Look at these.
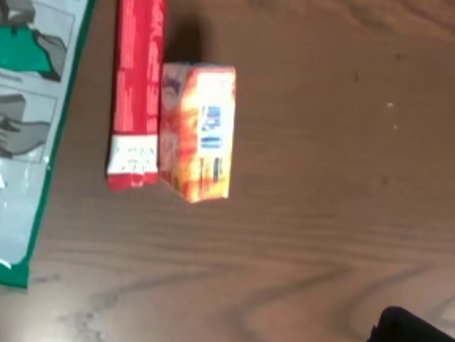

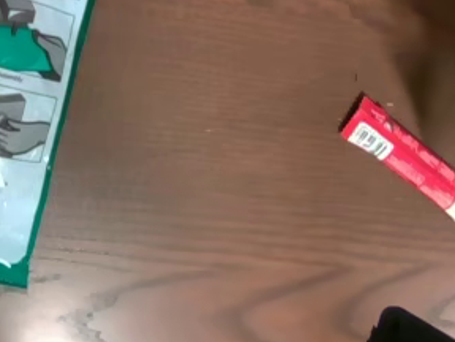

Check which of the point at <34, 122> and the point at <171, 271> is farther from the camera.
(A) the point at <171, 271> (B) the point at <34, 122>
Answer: A
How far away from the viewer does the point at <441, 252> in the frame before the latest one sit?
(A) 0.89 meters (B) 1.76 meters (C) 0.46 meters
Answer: C
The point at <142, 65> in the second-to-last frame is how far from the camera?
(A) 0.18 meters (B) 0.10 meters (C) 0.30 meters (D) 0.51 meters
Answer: C
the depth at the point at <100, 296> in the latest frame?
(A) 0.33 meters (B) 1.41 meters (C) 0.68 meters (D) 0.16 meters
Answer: A
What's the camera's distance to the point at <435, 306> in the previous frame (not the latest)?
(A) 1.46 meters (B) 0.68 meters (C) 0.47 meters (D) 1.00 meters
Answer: C
